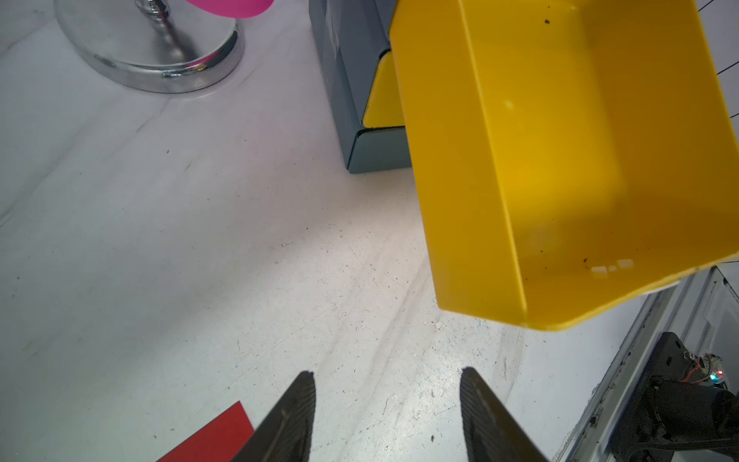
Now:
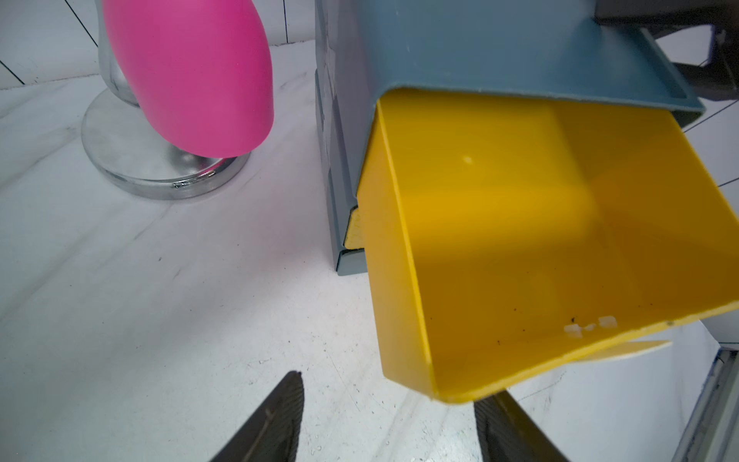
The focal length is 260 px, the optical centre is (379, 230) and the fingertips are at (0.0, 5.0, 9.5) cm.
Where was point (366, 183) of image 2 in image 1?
[406, 10]
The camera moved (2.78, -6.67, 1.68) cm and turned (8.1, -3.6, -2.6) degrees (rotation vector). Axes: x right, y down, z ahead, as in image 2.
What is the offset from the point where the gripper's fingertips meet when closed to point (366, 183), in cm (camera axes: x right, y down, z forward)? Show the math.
Match in image 1: (406, 10)
Lens distortion: small, but non-square pixels can throw off triangulation
Estimated depth ≈ 12.3 cm
Right of the camera = (x - centre x) · depth / focal length = (366 - 379) · 12.3 / 260 = -0.6 cm
Down from the camera = (y - centre y) · depth / focal length = (183 - 230) · 12.3 / 260 = -2.2 cm
From the fingertips = (right, down, depth) - fingertips = (-0.6, -2.2, 12.3) - (0.0, 5.0, 9.5) = (-0.6, -7.2, 2.8) cm
Between the fingers? no
